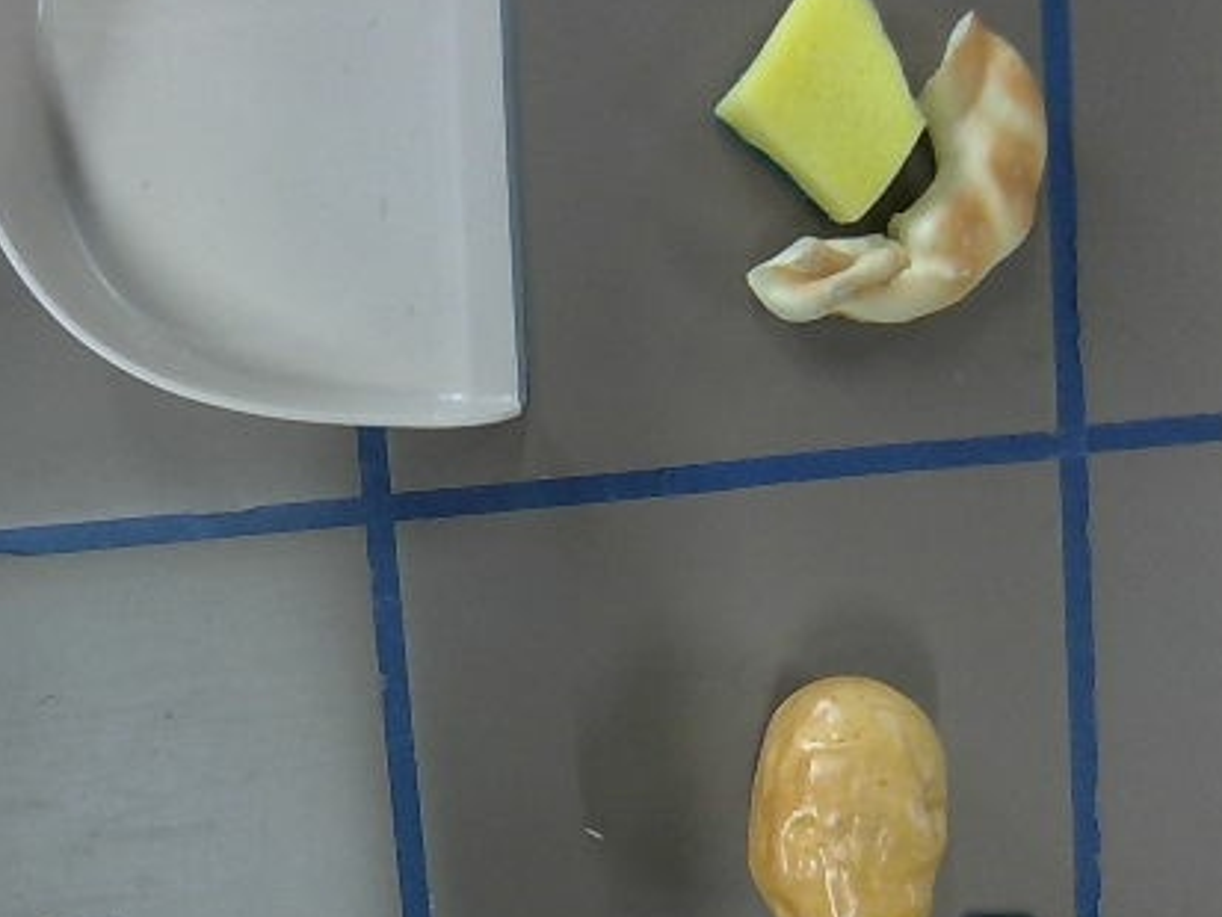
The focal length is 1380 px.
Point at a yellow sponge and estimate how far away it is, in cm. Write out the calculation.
Position in the image: (824, 105)
Endpoints: (772, 33), (907, 153)
Span in pixels = sqrt((907 - 772)^2 + (153 - 33)^2) = 181 px
Physical span ≈ 5.6 cm
Depth = focal length * physical span / span in pixels = 1380 * 5.6 / 181 = 42.7 cm
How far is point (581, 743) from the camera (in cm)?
48.1
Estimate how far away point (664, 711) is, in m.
0.481
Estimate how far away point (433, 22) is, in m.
0.450
